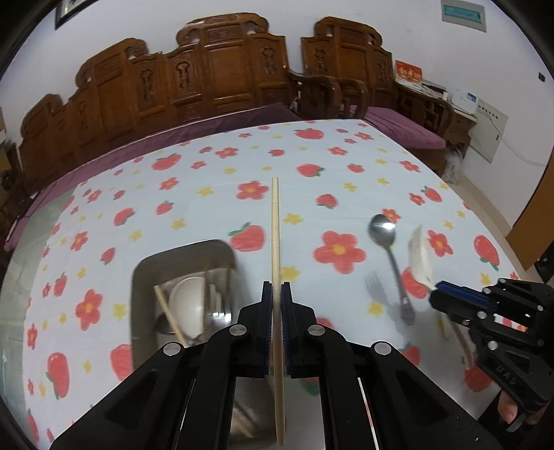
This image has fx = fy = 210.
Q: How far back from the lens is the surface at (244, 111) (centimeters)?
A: 101.1
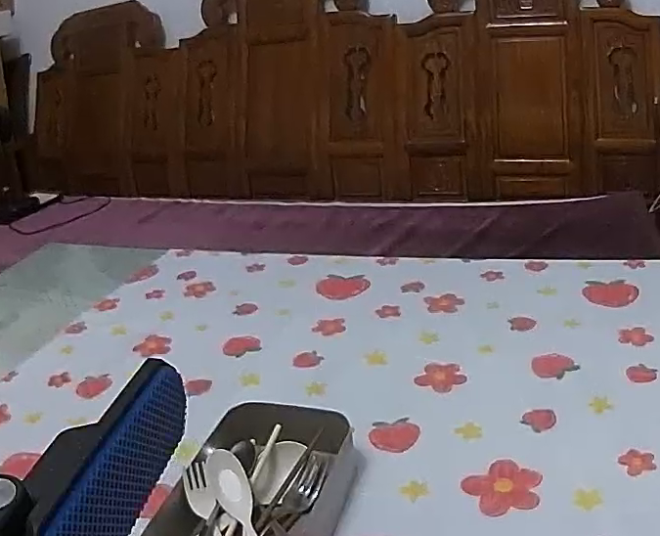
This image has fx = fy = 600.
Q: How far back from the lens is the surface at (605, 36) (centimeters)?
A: 130.8
